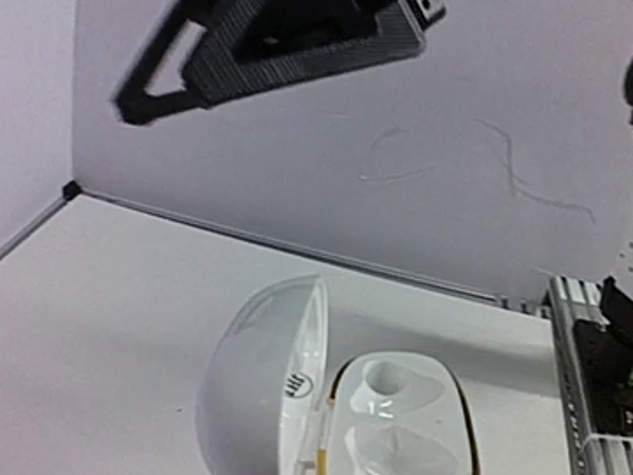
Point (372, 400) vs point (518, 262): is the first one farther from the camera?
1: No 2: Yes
1
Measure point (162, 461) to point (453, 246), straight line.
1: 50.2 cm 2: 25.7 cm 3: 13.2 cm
1
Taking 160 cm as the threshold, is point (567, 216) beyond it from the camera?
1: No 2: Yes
1
